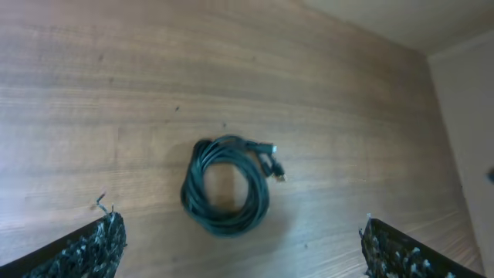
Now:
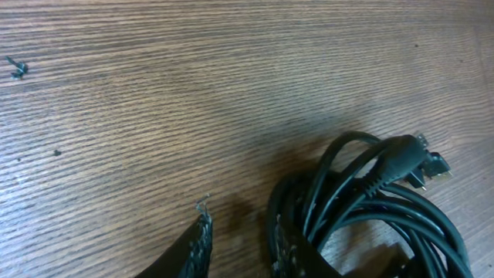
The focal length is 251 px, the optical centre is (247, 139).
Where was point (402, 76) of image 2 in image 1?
[330, 148]
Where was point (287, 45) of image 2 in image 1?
[290, 129]
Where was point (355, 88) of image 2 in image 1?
[312, 149]
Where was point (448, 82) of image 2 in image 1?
[350, 154]
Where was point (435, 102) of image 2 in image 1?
[343, 161]
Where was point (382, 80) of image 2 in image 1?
[322, 148]
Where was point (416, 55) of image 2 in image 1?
[337, 141]
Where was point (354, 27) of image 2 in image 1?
[314, 127]
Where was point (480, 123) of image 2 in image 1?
[363, 175]
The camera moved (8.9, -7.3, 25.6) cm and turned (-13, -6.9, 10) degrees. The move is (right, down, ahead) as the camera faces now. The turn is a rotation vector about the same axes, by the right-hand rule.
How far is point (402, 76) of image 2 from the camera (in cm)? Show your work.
Match in image 1: (330, 148)
Lens distortion: small
Corrected for the turn = (330, 148) rotated by (13, 6.9, -10) degrees = (363, 71)
Parallax in x = 363 - 402 = -39 px
Pixels from centre = 363 - 247 = 116 px
Depth = (focal length * move right - pixels from centre * move ahead) / parallax = (251 * 8.9 - 116 * 25.6) / (-39) = (2233.9 - 2969.6) / (-39) = -735.7 / (-39) = 18.9 cm
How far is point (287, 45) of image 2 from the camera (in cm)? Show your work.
Match in image 1: (290, 129)
Lens distortion: small
Corrected for the turn = (290, 129) rotated by (13, 6.9, -10) degrees = (317, 59)
Parallax in x = 317 - 287 = 30 px
Pixels from centre = 317 - 247 = 70 px
Depth = (focal length * move right - pixels from centre * move ahead) / parallax = (251 * 8.9 - 70 * 25.6) / 30 = (2233.9 - 1792) / 30 = 441.9 / 30 = 14.7 cm
